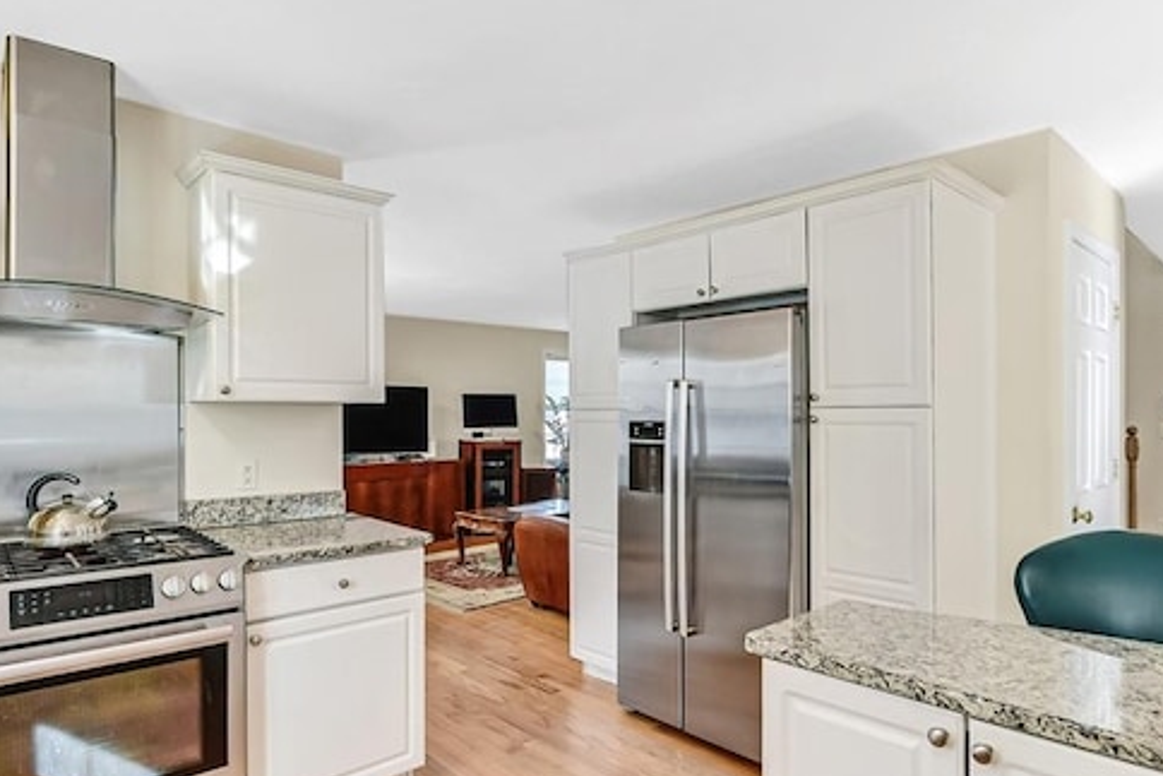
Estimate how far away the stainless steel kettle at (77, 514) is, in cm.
221.5
